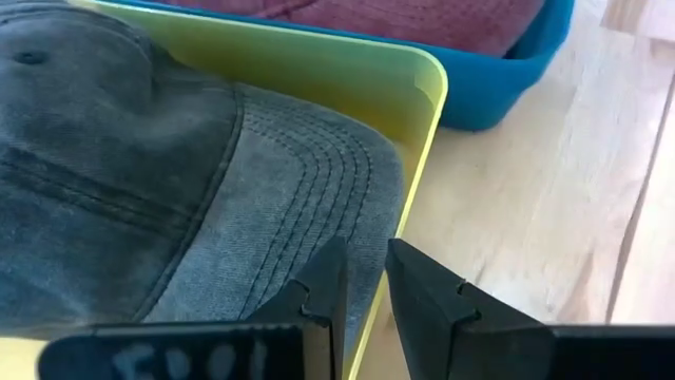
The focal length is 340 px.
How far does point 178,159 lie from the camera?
5.38 inches

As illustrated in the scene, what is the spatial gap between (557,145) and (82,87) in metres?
0.212

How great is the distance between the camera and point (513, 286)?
154 mm

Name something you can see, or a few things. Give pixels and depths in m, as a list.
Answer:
- yellow bin (348, 78): 0.155 m

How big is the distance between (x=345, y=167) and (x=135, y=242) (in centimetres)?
8.5

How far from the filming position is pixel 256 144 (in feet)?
0.479

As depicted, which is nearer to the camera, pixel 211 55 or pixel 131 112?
pixel 131 112

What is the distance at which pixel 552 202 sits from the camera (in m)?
0.162

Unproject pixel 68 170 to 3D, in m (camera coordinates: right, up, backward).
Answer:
(-0.097, 0.008, -0.121)

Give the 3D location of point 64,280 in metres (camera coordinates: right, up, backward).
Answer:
(-0.097, -0.031, -0.119)

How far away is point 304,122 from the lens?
149mm

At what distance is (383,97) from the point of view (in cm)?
15.9

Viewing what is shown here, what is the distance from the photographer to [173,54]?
6.52 inches

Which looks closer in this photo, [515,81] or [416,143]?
[515,81]

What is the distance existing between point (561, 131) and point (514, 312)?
0.146 metres

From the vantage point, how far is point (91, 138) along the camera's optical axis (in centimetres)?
12.5

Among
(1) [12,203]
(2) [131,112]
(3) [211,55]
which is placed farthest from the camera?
(3) [211,55]

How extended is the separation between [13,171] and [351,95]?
13.2 centimetres
